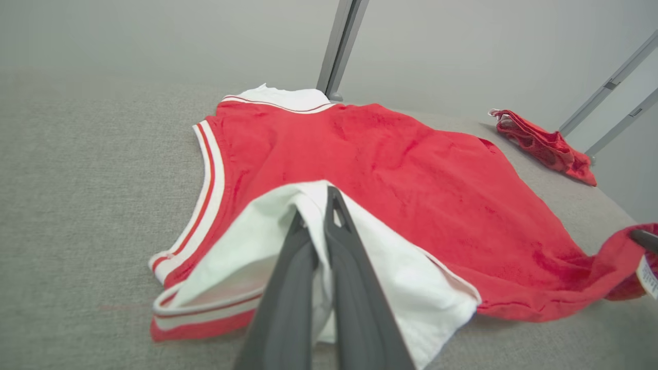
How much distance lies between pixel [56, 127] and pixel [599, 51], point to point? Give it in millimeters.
1355mm.

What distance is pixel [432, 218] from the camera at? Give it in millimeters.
238mm.

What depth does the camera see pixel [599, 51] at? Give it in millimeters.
794mm.

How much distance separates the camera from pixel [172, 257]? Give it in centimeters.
15.7cm.

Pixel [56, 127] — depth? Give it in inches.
8.7in.

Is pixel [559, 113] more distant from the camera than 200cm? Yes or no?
No.

